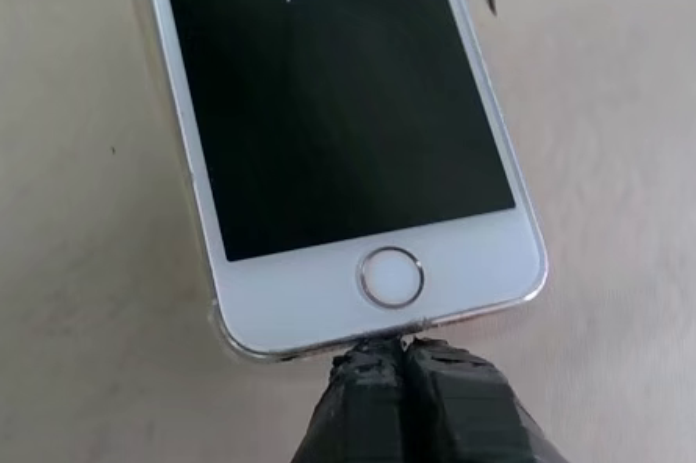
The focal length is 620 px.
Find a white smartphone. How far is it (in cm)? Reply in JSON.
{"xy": [363, 204], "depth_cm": 10.9}
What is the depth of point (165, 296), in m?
0.113
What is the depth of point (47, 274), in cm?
11.2
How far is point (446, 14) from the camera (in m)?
0.121
